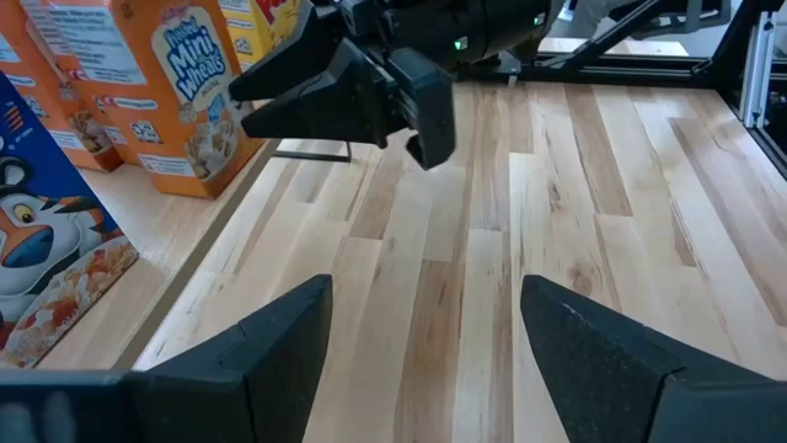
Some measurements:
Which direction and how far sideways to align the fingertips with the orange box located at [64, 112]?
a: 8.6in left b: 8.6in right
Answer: a
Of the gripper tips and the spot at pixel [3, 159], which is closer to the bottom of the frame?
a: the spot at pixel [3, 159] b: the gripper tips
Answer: b
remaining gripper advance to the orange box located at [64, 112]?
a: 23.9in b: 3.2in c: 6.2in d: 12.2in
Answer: c
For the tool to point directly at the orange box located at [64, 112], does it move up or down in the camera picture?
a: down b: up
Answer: b
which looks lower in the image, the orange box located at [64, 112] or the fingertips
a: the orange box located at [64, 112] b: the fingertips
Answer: b
